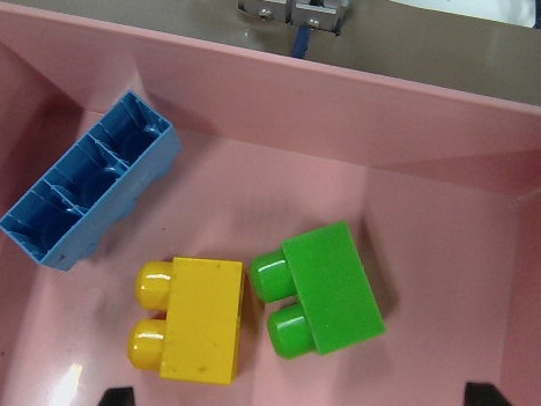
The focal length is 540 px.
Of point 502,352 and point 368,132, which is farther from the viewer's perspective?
point 502,352

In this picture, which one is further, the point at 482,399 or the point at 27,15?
the point at 27,15

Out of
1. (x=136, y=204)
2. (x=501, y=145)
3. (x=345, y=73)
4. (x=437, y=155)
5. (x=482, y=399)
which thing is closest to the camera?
(x=482, y=399)

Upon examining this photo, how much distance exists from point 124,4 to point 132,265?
0.577 feet

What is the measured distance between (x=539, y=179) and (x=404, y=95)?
0.112 metres

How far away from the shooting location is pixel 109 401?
134 mm

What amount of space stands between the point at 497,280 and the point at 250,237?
0.489ft

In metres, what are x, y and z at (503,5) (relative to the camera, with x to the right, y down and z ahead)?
(0.194, -0.165, 0.452)

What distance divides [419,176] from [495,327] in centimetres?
9.9

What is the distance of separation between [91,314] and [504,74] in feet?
0.982

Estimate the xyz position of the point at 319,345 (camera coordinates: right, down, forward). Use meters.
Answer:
(0.025, 0.074, 0.279)

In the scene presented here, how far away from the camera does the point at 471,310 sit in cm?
31.9

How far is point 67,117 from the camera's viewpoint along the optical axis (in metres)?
0.334

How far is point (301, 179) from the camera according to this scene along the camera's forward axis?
1.091ft

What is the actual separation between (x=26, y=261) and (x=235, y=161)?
139 millimetres

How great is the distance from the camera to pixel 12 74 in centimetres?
29.1

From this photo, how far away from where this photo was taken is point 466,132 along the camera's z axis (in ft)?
0.869

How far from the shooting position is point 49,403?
0.301 m

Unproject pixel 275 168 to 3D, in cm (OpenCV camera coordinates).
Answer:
(0.3, -2.2, 33.4)

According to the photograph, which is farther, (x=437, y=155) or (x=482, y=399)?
(x=437, y=155)

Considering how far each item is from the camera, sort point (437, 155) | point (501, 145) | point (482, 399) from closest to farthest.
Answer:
point (482, 399), point (501, 145), point (437, 155)

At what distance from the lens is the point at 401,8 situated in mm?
361

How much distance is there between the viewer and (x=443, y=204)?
0.331m
